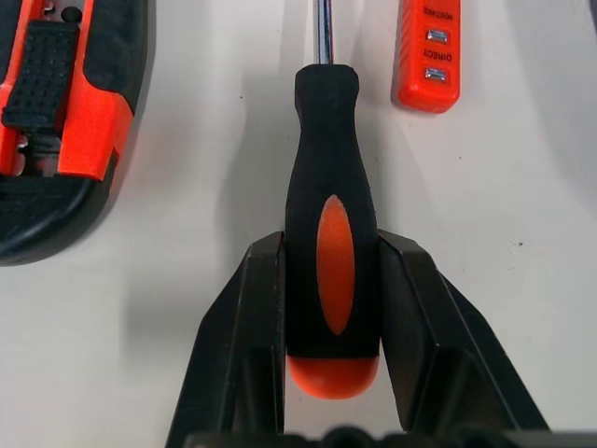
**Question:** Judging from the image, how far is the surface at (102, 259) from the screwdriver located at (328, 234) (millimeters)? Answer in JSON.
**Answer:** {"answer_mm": 59}

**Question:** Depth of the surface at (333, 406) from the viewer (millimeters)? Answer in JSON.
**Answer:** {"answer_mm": 81}

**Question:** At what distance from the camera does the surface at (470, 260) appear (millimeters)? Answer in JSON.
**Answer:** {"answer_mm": 104}

